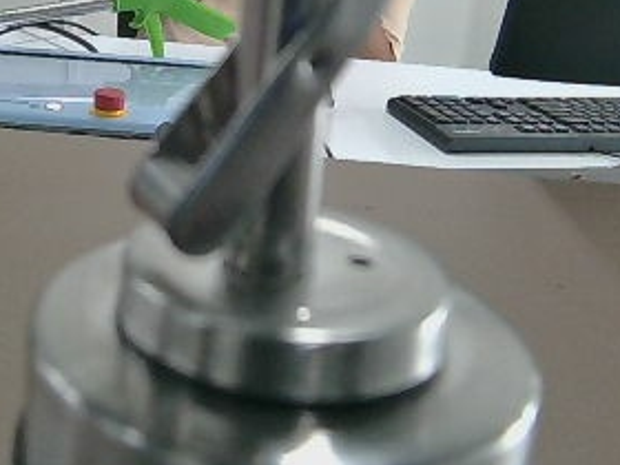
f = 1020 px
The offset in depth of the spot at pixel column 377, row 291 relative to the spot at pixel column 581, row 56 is -67.5 centimeters.
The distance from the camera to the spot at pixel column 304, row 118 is 9.2 centimeters.
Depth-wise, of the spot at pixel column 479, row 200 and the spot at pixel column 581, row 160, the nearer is the spot at pixel column 479, row 200.
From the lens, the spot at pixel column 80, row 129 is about 87.7 centimeters away.
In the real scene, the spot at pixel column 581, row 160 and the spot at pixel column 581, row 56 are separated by 30.2 centimeters, point to point.
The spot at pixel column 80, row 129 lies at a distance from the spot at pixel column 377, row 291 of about 80.9 centimeters.
